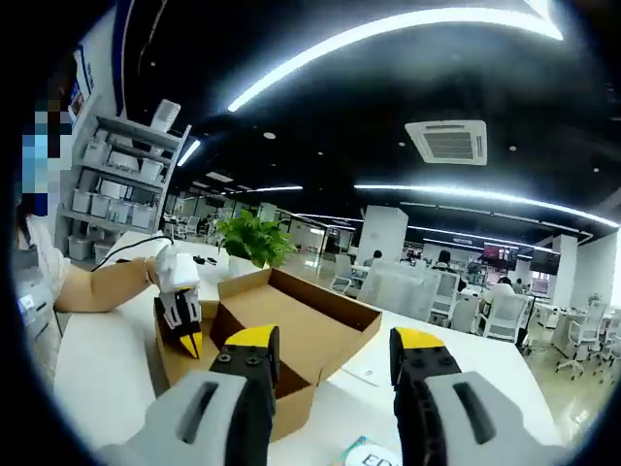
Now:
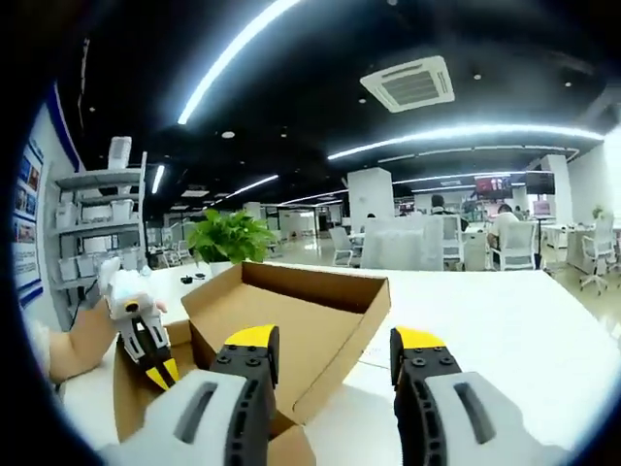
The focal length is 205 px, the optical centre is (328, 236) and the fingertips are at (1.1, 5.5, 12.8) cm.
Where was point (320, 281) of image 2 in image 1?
[329, 299]
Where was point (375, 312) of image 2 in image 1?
[368, 333]
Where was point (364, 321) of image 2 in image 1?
[360, 337]
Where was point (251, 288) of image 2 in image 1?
[274, 290]
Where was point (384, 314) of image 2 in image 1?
[372, 334]
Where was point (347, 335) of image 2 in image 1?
[345, 344]
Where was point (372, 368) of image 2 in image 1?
[351, 375]
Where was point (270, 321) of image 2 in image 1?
[281, 320]
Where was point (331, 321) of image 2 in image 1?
[334, 331]
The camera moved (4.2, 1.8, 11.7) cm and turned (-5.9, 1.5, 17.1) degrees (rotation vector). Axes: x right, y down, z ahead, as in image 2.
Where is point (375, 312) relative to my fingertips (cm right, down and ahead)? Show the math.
Same point in image 1: (368, 333)
Lens distortion: too large to triangulate
Depth ≈ 17.4 cm
Right of the camera ≈ 4.3 cm
Down from the camera ≈ 6.8 cm
Offset = (right, down, depth) − fingertips = (4.3, 6.8, 17.4) − (1.1, 5.5, 12.8) = (3.2, 1.3, 4.6) cm
Is that point where the fingertips would close? no
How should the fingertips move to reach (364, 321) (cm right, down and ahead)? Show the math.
Same point in image 1: (360, 337)
Lens distortion: too large to triangulate
Depth ≈ 15.5 cm
Right of the camera ≈ 2.9 cm
Down from the camera ≈ 6.9 cm
Offset = (right, down, depth) − fingertips = (2.9, 6.9, 15.5) − (1.1, 5.5, 12.8) = (1.8, 1.4, 2.7) cm
Is that point where the fingertips would close? no
